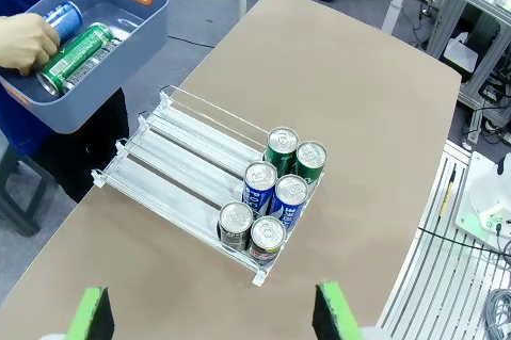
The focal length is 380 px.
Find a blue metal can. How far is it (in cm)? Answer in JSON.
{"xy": [260, 174], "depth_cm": 59.0}
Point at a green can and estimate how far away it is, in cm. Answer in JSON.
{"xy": [88, 44], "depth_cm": 55.0}
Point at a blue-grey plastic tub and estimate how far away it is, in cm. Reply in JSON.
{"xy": [132, 9], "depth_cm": 64.1}
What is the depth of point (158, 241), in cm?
69.0
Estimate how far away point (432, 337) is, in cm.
70.0
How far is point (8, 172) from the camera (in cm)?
138.5
